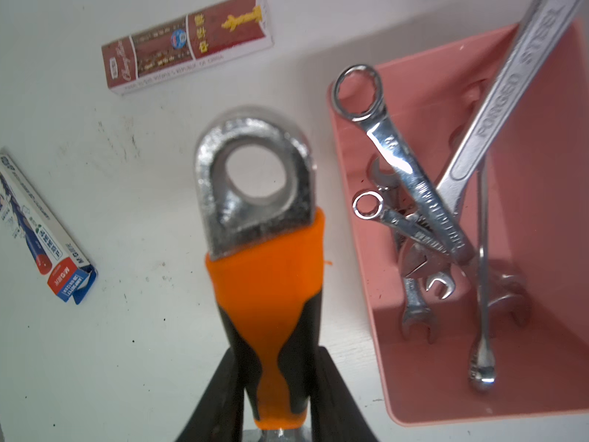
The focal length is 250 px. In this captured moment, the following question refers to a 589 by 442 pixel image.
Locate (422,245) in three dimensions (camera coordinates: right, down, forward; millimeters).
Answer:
(107, 19, 215)

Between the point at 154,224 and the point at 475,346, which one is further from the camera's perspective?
the point at 154,224

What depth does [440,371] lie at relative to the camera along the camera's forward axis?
0.22m

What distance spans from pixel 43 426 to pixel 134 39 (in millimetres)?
472

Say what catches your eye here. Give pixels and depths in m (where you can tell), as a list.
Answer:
- adjustable wrench (263, 276)
- brown carton (187, 46): 0.257 m

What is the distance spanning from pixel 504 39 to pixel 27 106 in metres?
0.51

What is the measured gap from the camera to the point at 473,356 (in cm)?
19.1

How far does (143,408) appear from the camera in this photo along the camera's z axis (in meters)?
0.29

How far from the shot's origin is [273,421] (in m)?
0.09

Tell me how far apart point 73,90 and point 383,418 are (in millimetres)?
506

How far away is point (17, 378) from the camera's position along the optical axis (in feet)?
1.02

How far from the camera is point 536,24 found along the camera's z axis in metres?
0.16

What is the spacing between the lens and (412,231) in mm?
207

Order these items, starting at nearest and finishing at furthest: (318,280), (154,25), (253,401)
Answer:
1. (318,280)
2. (253,401)
3. (154,25)

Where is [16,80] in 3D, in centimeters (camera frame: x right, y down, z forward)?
(-37.2, -17.5, 30.5)

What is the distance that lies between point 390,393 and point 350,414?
16.9 centimetres

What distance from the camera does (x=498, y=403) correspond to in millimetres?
179

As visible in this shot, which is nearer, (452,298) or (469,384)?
(469,384)
